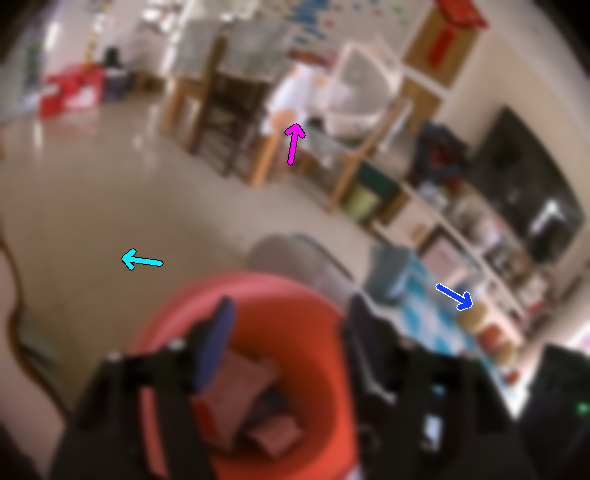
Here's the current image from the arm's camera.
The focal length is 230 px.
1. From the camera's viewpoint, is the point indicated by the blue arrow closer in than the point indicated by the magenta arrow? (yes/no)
Yes
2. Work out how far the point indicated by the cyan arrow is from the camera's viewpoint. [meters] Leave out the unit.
0.665
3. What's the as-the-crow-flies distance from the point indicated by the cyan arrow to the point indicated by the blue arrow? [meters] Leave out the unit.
1.059
